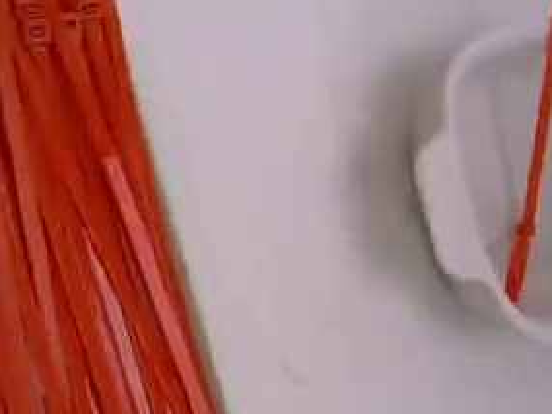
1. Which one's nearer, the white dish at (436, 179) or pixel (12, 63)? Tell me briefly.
Pixel (12, 63).
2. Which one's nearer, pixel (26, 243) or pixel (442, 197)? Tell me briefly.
Pixel (26, 243).
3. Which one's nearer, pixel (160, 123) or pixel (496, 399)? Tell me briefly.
Pixel (160, 123).
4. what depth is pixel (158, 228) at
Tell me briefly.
Looks like 0.272 m.
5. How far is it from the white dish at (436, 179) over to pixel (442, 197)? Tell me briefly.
roughly 0.007 m
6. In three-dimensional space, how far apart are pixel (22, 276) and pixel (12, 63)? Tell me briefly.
I get 0.072 m.
